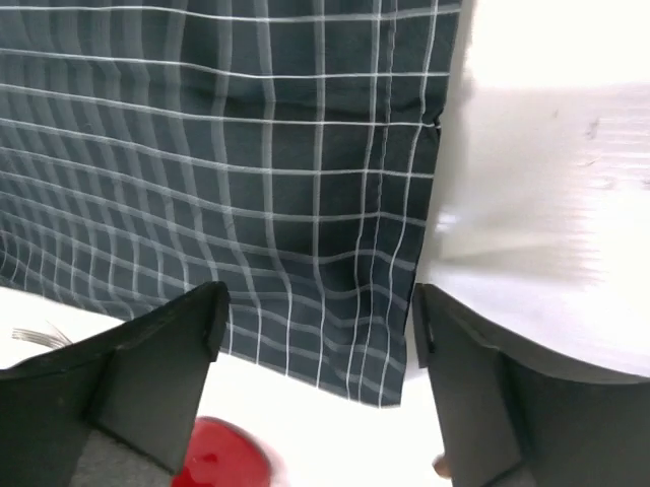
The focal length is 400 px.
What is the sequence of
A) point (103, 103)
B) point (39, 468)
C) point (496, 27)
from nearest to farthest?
point (39, 468) < point (496, 27) < point (103, 103)

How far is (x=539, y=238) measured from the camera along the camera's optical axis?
13.6cm

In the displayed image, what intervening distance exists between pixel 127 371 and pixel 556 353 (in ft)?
0.30

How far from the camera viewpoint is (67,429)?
0.07 m

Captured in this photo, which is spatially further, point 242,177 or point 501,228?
point 242,177

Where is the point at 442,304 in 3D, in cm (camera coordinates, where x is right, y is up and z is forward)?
(3.2, -1.9, 11.9)

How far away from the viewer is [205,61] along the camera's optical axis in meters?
0.15

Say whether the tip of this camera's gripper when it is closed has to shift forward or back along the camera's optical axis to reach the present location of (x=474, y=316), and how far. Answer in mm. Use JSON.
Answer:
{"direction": "back", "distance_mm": 42}

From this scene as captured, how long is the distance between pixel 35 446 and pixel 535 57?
14.2 centimetres

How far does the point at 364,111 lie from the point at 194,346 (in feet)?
0.31

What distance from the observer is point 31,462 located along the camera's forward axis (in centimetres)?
6.2

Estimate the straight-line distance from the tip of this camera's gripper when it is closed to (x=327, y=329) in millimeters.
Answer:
41

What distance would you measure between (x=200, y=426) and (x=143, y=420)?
232 millimetres

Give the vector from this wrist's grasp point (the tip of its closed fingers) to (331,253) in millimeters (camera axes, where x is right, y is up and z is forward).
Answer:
(5, 14, 16)

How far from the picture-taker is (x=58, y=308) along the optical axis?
0.32m

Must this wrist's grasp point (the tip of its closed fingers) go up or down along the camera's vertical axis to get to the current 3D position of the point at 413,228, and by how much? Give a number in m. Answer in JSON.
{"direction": "up", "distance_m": 0.023}

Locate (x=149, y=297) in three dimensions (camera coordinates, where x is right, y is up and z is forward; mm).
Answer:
(-107, -33, 230)

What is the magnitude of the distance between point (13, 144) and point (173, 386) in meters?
0.20

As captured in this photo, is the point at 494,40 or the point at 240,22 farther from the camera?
the point at 240,22

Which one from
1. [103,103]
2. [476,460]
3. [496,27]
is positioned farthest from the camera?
[103,103]

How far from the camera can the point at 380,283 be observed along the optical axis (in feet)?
0.54

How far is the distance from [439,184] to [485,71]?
0.128 feet

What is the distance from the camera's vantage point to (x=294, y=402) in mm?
245

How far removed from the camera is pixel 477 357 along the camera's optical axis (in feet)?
0.29

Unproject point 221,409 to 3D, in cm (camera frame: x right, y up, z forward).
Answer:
(-8.1, -12.3, 28.7)

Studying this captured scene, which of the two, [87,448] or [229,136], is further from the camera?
[229,136]

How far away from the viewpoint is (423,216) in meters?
0.14
